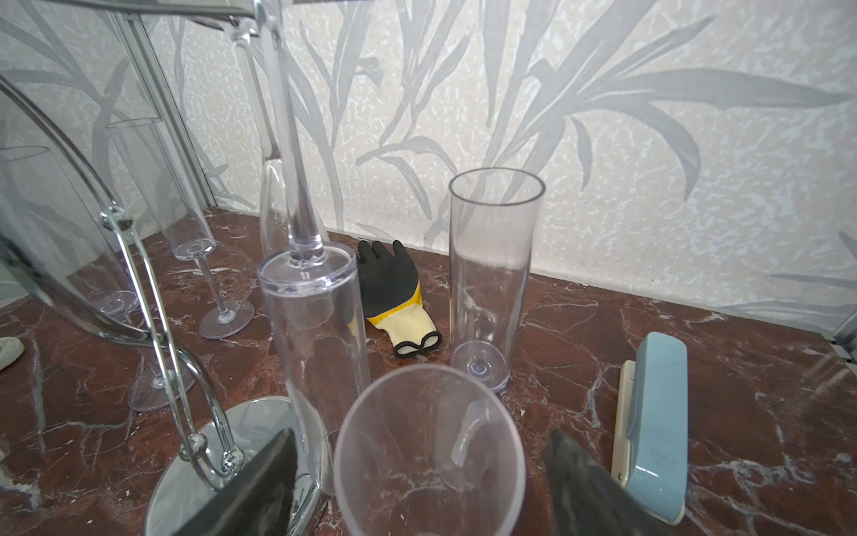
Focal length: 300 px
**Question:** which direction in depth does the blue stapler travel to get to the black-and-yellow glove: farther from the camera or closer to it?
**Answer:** farther

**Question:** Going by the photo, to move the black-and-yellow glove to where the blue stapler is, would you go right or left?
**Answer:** right

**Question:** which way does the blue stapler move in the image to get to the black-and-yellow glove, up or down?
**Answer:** up

